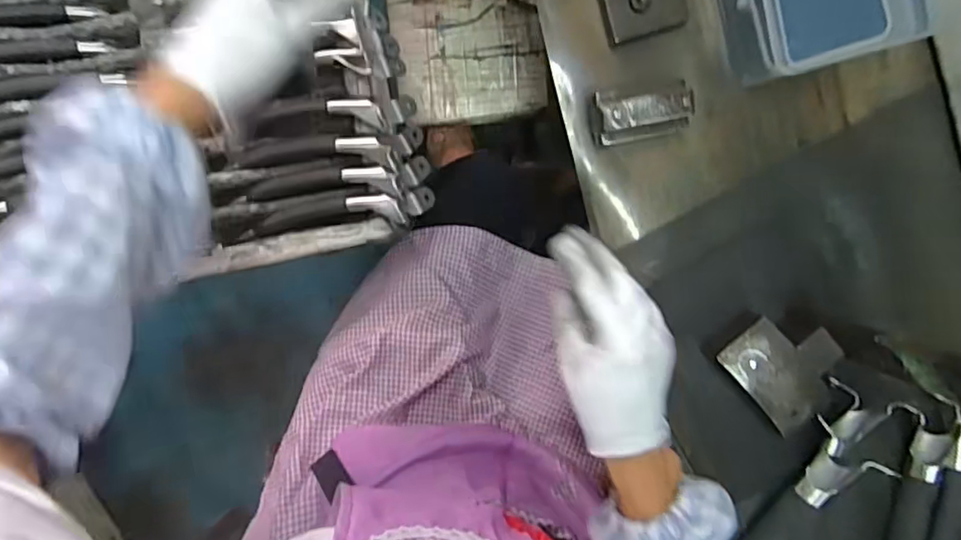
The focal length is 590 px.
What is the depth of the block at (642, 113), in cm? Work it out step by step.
Edge pixels: (589, 120), (695, 107)
Physical size ~ 8.3 cm
Size in pixels = sqrt((695 - 589)**2 + (120 - 107)**2) = 107 px
Distance from the camera = focal length * physical size / size in pixels = 590 * 8.3 / 107 = 45.8 cm
